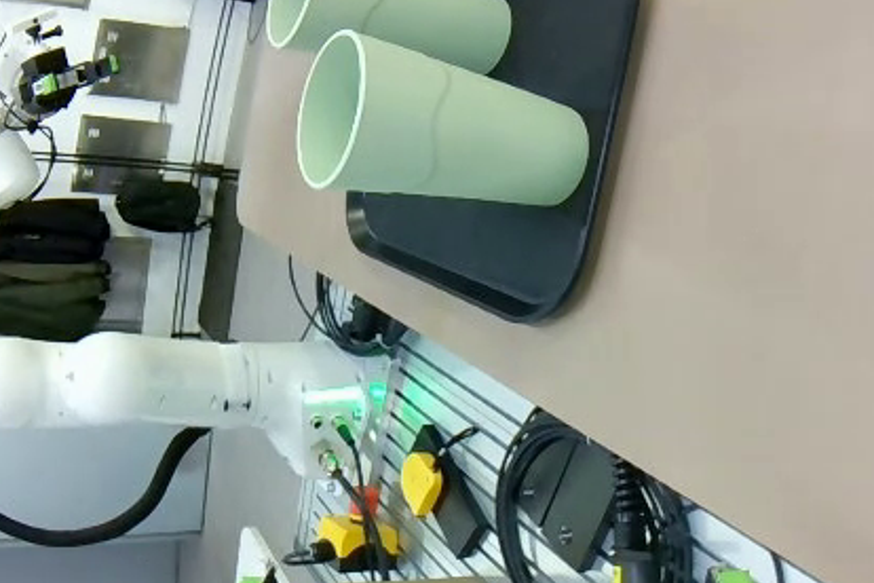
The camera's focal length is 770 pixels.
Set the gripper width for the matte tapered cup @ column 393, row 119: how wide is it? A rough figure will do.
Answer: To fit around the matte tapered cup @ column 393, row 119, the fingers should spread 0.07 metres.
